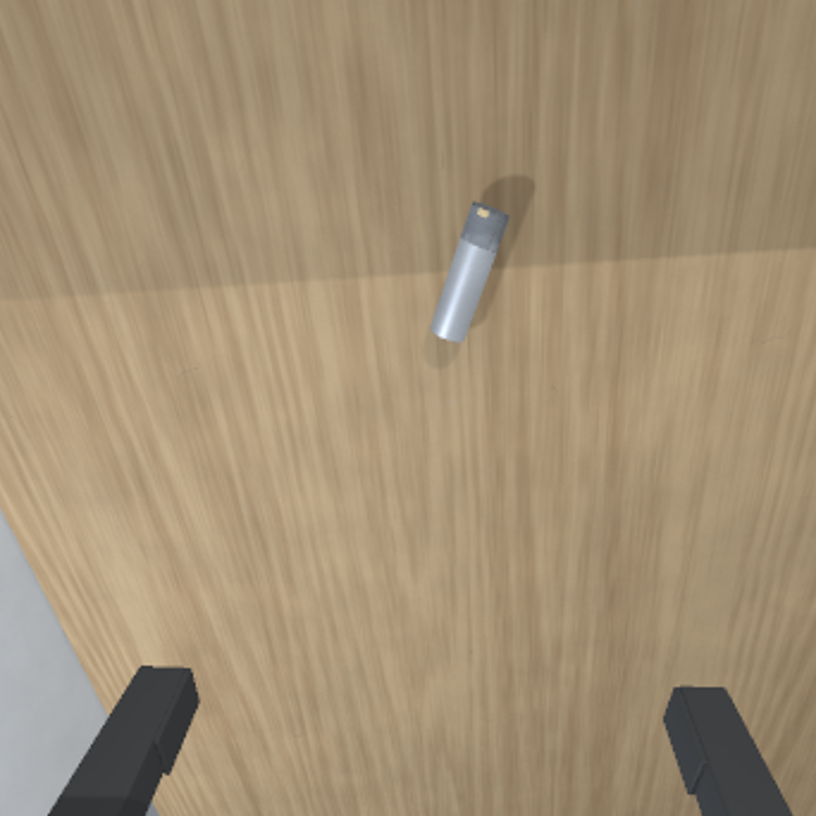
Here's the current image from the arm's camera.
How should I move, left or right, to get my gripper in line with the battery at [468, 270]?

The lateral correction needed for the battery at [468, 270] is to the right.

How far must the arm move sideways so the gripper is aligned with pixel [235, 297]?

Centering the tool tip on pixel [235, 297] calls for a sideways translation of 12.3 cm to the left.

how far left or right do the fingers have to go to be in line with pixel [163, 137]

The horizontal offset in the image from the tool tip to pixel [163, 137] is 14.6 cm to the left.

Which way is pixel [204, 564] from the fingertips, left or right, and how far?

Centering the tool tip on pixel [204, 564] calls for a sideways translation of 18.0 cm to the left.

Suppose you drive the end effector forward by 50 cm. Would you still come up short of the battery at [468, 270]? Reply YES or NO.

NO

15 cm forward along the gripper axis — would that still leave it short of pixel [163, 137]? Reply YES or NO.

YES

